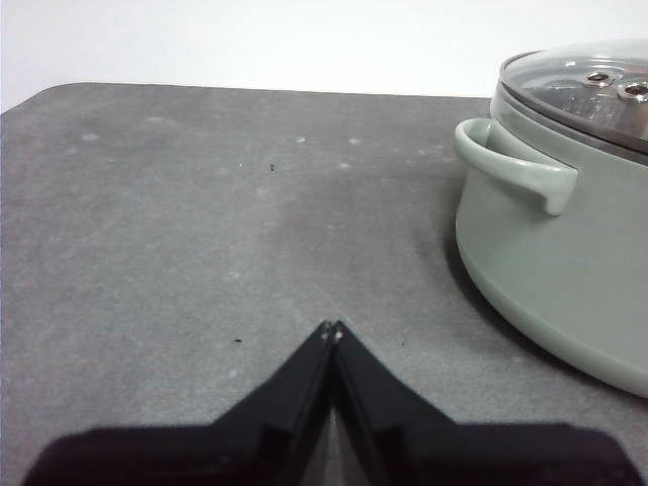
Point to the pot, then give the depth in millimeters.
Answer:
[567,254], 235 millimeters

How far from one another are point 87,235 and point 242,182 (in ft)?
0.477

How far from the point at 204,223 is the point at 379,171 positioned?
19.6cm

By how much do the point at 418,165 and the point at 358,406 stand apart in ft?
1.458

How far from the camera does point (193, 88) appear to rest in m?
0.698

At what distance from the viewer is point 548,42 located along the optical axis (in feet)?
2.299

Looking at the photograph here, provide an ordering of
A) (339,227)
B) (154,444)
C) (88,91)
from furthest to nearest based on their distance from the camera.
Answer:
1. (88,91)
2. (339,227)
3. (154,444)

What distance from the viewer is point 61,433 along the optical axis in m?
0.223

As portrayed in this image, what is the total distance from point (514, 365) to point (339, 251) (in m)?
0.150

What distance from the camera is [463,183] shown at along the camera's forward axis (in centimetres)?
46.9

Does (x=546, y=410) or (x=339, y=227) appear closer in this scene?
(x=546, y=410)

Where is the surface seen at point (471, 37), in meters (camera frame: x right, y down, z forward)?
(0.209, -0.308, 0.692)

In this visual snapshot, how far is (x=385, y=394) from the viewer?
0.291ft

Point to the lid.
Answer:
(587,85)

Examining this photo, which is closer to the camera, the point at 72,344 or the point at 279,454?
the point at 279,454

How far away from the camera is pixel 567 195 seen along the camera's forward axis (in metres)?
0.224

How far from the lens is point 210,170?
18.32 inches

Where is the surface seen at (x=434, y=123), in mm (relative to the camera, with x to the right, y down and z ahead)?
(140, -163, 622)

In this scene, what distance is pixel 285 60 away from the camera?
0.695m
